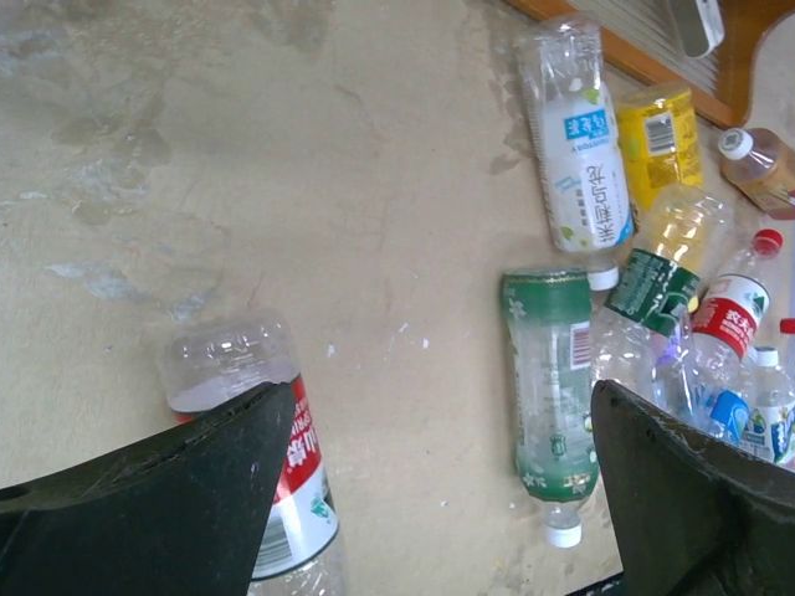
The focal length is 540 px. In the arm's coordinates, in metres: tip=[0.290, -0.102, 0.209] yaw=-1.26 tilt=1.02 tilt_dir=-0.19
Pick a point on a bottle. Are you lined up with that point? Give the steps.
Bottle: pixel (559, 46)
Spot straight below the gripper: (272, 353)
Error right in the picture ~ 0.197 m
Error up in the picture ~ 0.207 m
Picture right, in the arm's axes = (cos(yaw), sin(yaw)) = (cos(-1.26), sin(-1.26)) = (0.306, -0.952)
Picture up, in the arm's axes = (-sin(yaw), cos(yaw)) = (0.952, 0.306)
Move = error right * picture right + error up * picture up = 0.197 * (0.306, -0.952) + 0.207 * (0.952, 0.306) = (0.257, -0.124) m
New position = tip + move = (0.290, -0.102) + (0.257, -0.124) = (0.547, -0.226) m
Length of the move = sqrt(0.257**2 + (-0.124)**2) = 0.285 m
Lined up (within 0.02 m)? 0.285 >= 0.02, so no
